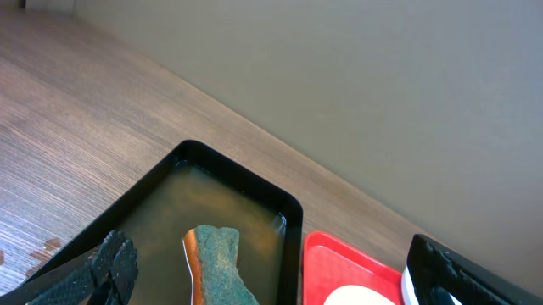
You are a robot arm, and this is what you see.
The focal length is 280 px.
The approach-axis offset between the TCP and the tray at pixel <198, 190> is 23.2 cm.
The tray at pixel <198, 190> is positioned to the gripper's left.
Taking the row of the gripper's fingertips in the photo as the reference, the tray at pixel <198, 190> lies above it.
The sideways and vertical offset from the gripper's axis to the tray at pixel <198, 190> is 9.6 cm left and 13.0 cm down.
